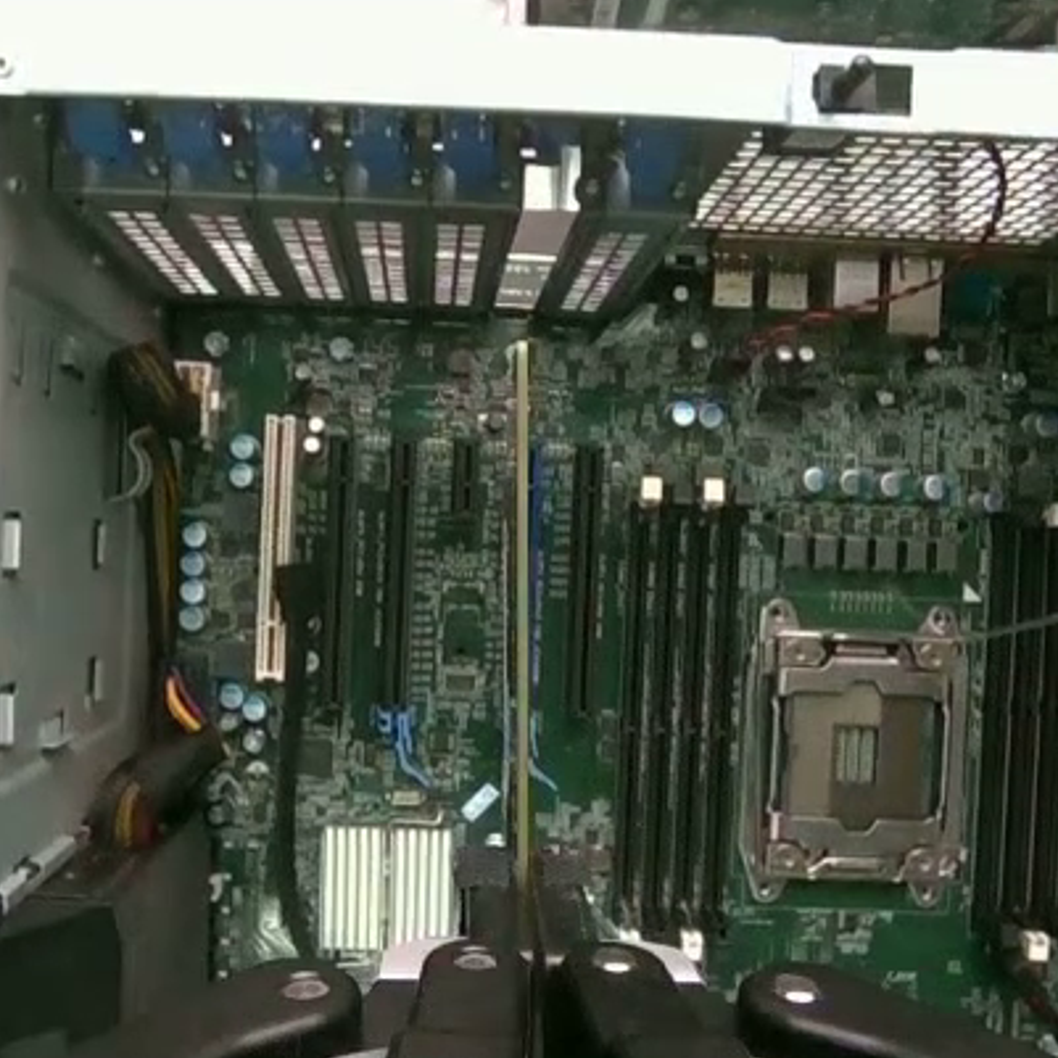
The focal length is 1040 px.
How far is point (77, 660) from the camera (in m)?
0.277
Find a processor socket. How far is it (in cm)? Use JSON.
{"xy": [856, 713], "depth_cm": 34.9}
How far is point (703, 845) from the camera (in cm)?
35.0
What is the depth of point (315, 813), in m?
0.350
